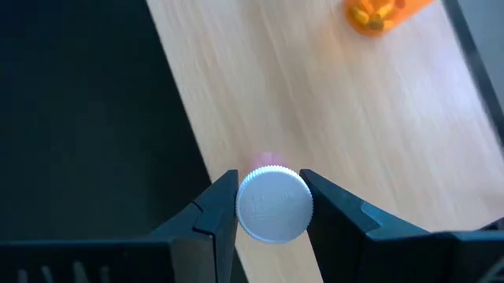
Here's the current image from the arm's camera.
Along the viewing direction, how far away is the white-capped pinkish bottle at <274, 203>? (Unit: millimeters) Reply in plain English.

The camera is separated from the white-capped pinkish bottle at <274, 203> by 88mm.

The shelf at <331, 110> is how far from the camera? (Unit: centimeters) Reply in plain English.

From the viewpoint of this photo, the shelf at <331, 110> is 16.9cm away.

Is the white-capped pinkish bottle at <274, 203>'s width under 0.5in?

No.

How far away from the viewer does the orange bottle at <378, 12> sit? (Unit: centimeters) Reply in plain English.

The orange bottle at <378, 12> appears at a camera distance of 15.6cm.

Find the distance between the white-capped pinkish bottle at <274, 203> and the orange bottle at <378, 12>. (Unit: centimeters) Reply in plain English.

The orange bottle at <378, 12> lies at a distance from the white-capped pinkish bottle at <274, 203> of about 14.1cm.

